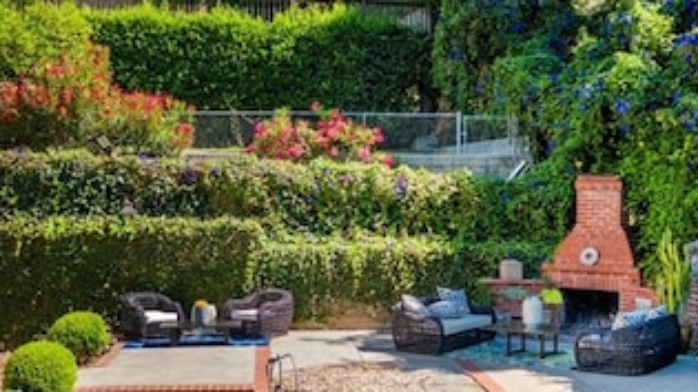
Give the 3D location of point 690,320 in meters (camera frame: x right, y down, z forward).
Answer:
(6.16, 2.25, 17.00)

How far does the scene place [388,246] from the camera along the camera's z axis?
19.6 metres

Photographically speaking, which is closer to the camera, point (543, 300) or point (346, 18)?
point (543, 300)

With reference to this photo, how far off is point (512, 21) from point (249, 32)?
26.5 ft

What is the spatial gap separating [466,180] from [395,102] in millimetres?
8374

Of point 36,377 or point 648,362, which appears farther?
point 648,362

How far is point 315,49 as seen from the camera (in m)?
28.4

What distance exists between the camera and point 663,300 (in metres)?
17.2

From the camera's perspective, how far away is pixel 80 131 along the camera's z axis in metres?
20.7

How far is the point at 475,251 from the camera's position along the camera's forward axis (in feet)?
64.8

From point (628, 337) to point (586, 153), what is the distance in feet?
22.0

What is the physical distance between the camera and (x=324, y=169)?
20.7m

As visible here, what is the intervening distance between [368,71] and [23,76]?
11.0 m

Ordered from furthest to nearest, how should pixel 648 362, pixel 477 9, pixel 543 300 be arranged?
pixel 477 9 → pixel 543 300 → pixel 648 362

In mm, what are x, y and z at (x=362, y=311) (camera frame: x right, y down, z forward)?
(270, 2451, 19598)

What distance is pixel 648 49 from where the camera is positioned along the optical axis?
19.3 meters

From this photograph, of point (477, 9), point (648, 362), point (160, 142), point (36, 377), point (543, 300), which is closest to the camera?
point (36, 377)

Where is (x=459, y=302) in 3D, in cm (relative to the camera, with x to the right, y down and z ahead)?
(213, 206, 1796)

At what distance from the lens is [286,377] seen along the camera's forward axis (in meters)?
14.4

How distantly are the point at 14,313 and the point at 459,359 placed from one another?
28.5ft

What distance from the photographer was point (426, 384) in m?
14.1

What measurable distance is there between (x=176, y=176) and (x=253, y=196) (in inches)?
68.9
